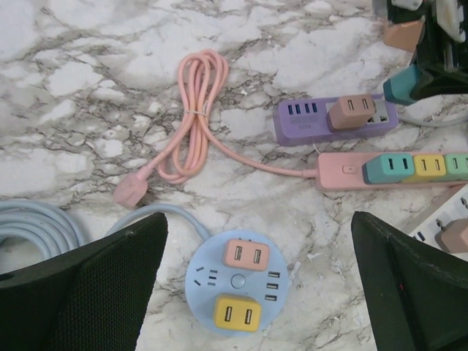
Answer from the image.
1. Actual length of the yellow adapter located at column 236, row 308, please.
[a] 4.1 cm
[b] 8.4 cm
[a]
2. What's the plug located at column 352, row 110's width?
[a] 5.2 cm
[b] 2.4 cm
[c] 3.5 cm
[a]
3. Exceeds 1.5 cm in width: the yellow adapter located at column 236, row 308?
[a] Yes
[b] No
[a]
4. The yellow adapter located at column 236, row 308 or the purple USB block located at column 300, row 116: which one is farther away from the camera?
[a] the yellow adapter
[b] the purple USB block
[b]
